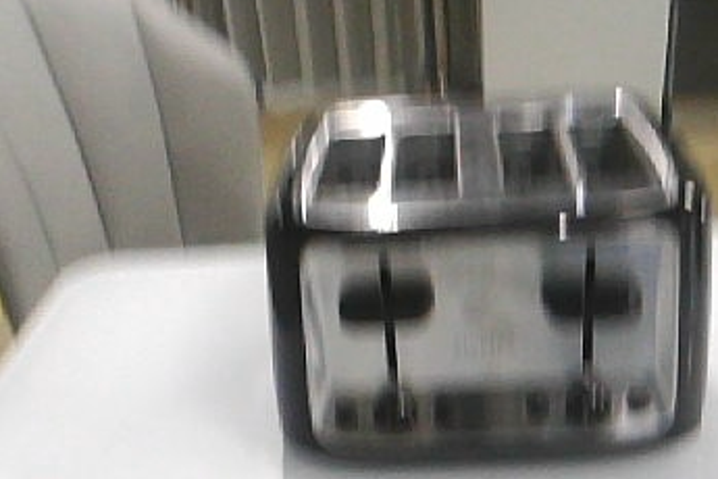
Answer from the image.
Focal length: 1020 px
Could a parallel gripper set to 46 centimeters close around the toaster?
yep
